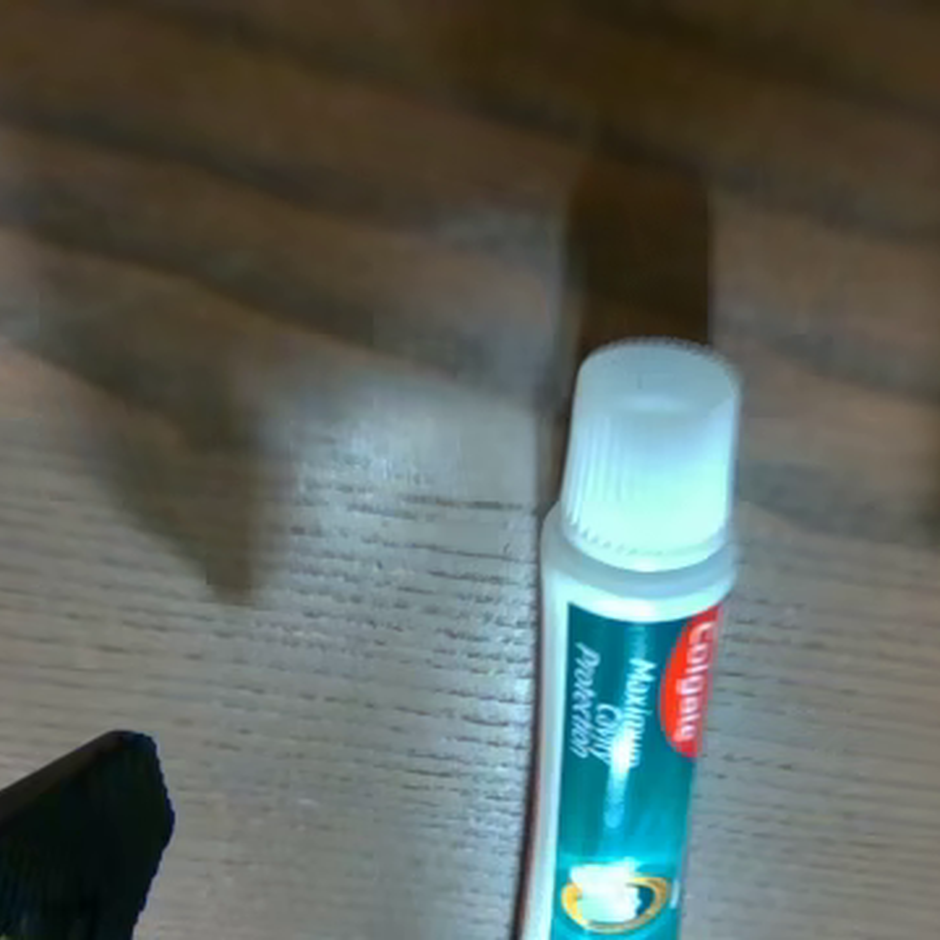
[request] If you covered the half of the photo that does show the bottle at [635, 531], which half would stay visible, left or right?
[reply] left
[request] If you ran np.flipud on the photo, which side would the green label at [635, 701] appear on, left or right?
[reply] right
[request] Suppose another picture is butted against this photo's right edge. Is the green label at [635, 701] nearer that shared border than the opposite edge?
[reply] yes
